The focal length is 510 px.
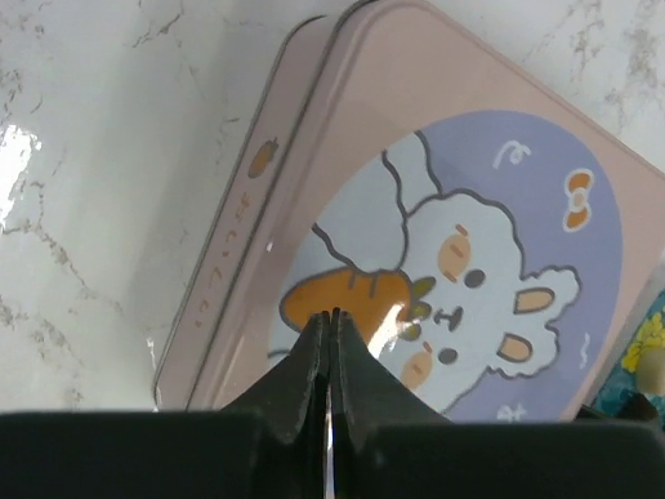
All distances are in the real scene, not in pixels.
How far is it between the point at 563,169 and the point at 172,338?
0.166 meters

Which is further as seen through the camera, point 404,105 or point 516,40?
point 516,40

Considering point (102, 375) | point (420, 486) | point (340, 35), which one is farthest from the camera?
point (102, 375)

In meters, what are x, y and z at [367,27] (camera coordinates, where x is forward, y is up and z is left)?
(0.142, 0.062, -0.010)

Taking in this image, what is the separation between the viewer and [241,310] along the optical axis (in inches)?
6.01

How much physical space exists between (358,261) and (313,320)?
1.27 inches

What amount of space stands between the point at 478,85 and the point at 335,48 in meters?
0.049

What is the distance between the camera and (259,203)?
156 millimetres

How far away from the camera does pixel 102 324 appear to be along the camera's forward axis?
19.5 centimetres

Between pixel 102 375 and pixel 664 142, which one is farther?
pixel 664 142

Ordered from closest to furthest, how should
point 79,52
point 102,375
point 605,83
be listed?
1. point 79,52
2. point 102,375
3. point 605,83

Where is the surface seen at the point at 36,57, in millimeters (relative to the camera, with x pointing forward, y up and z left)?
(162, 62, 95)

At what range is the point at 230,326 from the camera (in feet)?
0.505

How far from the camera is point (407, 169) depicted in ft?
0.524

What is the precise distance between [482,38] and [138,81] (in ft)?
0.486

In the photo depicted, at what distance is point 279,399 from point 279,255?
72 mm

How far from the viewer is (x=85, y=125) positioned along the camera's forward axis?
0.174 metres

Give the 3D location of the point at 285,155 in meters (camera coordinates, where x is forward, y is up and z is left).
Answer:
(0.152, 0.028, 0.014)

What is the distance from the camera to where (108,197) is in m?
0.183

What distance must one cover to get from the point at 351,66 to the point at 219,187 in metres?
0.079

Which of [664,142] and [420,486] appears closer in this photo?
[420,486]

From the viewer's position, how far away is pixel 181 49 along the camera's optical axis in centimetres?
17.9

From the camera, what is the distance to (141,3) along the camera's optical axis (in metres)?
0.170
